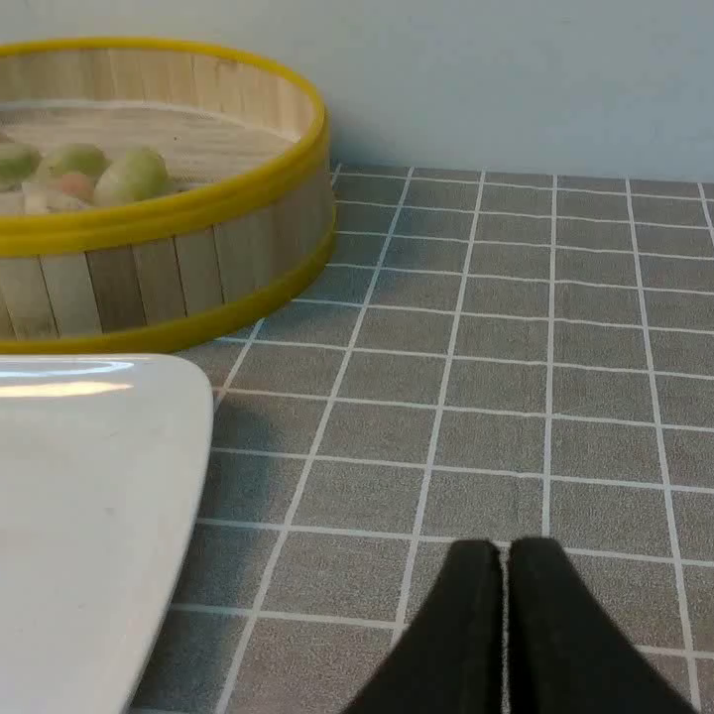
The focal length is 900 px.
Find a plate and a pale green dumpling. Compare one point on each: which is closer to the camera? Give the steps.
Plate: pixel (20, 462), depth: about 33.6 cm
Pale green dumpling: pixel (135, 179), depth: about 43.3 cm
Comparison: 33.6 < 43.3
Closer to the camera: plate
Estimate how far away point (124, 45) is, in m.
0.52
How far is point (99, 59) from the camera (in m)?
0.52
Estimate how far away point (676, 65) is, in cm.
53.3
